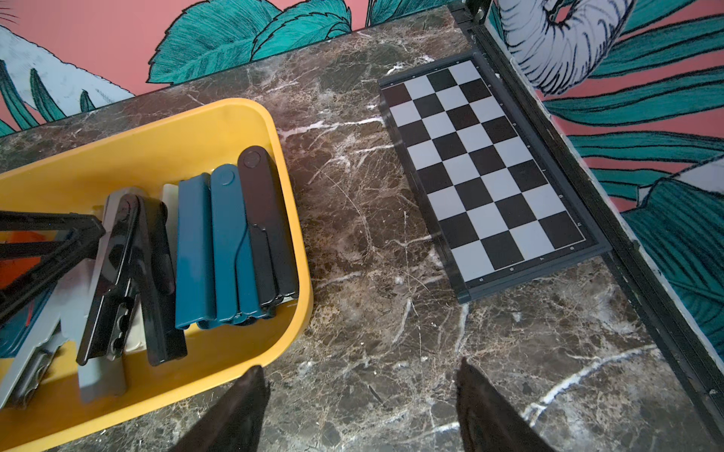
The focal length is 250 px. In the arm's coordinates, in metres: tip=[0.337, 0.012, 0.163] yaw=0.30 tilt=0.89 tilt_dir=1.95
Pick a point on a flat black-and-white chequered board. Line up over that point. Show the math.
Flat black-and-white chequered board: pixel (485, 172)
Where the gripper would land: (376, 363)
Offset right in the picture ≈ 0.113 m
Offset up in the picture ≈ 0.161 m
Picture right, in the arm's axes = (cos(yaw), sin(yaw)) = (cos(0.30), sin(0.30)) = (0.955, 0.296)
Picture up, in the arm's axes = (-sin(yaw), cos(yaw)) = (-0.296, 0.955)
Move = offset right · picture right + offset up · picture up = 0.113 · (0.955, 0.296) + 0.161 · (-0.296, 0.955) = (0.060, 0.187) m
Goal = tip + move = (0.337, 0.012) + (0.060, 0.187) = (0.397, 0.199) m
Length of the move = √(0.060² + 0.187²) = 0.196 m
Lined up already (within 0.02 m)? 0.196 ≥ 0.02, so no
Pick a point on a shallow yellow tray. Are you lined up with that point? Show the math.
Shallow yellow tray: pixel (302, 313)
Where the gripper would land: (376, 363)
Offset right in the picture ≈ -0.050 m
Offset up in the picture ≈ 0.032 m
Picture right, in the arm's axes = (cos(yaw), sin(yaw)) = (cos(0.30), sin(0.30)) = (0.955, 0.296)
Picture up, in the arm's axes = (-sin(yaw), cos(yaw)) = (-0.296, 0.955)
Move = offset right · picture right + offset up · picture up = -0.050 · (0.955, 0.296) + 0.032 · (-0.296, 0.955) = (-0.057, 0.016) m
Goal = tip + move = (0.337, 0.012) + (-0.057, 0.016) = (0.280, 0.028) m
Length of the move = √((-0.057)² + 0.016²) = 0.059 m
Lined up (within 0.02 m)? 0.059 ≥ 0.02, so no
